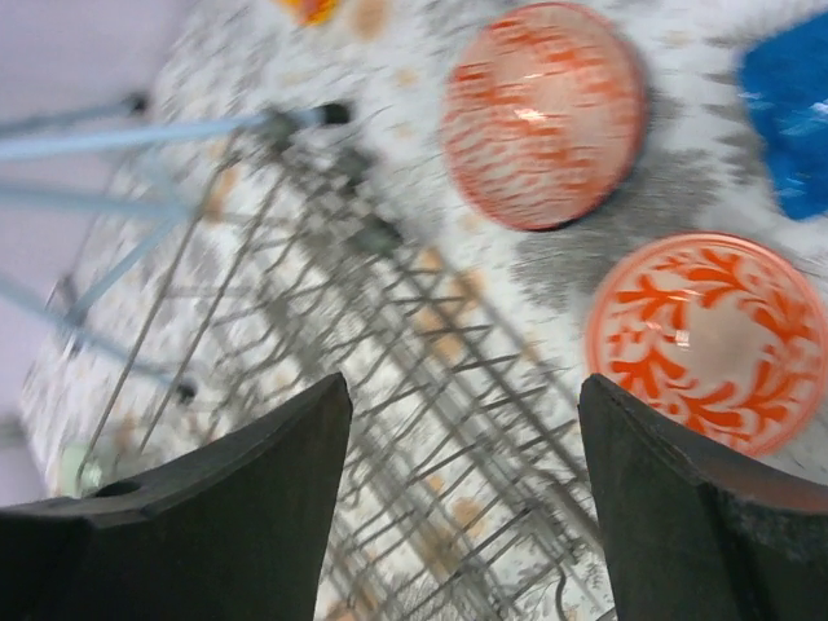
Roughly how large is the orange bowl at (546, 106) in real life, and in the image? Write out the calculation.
True span ≈ 11.6 cm
Edge pixels: (470, 200), (615, 31)
Span in pixels = sqrt((615 - 470)^2 + (200 - 31)^2) = 223 px
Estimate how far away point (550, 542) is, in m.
0.39
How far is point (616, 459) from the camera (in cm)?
11.3
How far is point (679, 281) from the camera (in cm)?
30.6
